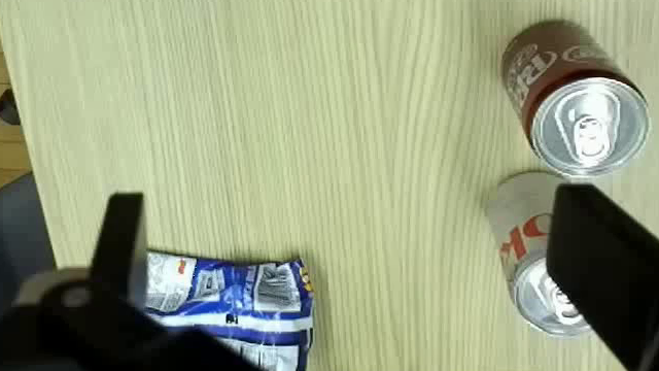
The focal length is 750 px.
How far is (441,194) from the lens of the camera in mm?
536

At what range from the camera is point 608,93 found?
390 millimetres

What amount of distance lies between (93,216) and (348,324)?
21.2 centimetres

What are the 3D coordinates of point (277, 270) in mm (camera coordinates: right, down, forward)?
(-39, 62, 560)

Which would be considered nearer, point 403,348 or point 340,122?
point 340,122

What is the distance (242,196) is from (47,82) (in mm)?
164

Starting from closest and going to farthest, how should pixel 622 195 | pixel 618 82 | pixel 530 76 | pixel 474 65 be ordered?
pixel 618 82 < pixel 530 76 < pixel 474 65 < pixel 622 195

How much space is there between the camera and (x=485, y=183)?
531mm

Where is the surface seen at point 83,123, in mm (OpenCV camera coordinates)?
(-179, -45, 528)

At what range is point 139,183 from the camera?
1.794 ft

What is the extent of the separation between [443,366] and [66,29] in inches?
14.75

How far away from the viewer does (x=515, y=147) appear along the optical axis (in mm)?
517

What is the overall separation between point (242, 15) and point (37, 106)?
0.170 m

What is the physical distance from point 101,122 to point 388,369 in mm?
291

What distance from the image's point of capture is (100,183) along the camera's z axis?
0.550 m

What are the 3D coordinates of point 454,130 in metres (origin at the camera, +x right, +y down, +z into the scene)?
(0.081, -0.037, 0.514)

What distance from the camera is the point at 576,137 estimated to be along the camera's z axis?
40.1cm

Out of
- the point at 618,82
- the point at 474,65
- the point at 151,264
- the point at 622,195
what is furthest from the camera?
the point at 151,264

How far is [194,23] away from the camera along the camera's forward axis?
0.489 meters

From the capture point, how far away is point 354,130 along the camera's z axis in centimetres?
51.8

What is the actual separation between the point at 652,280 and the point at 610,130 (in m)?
0.281

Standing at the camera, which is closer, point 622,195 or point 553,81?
point 553,81

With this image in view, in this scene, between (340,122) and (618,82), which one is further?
(340,122)
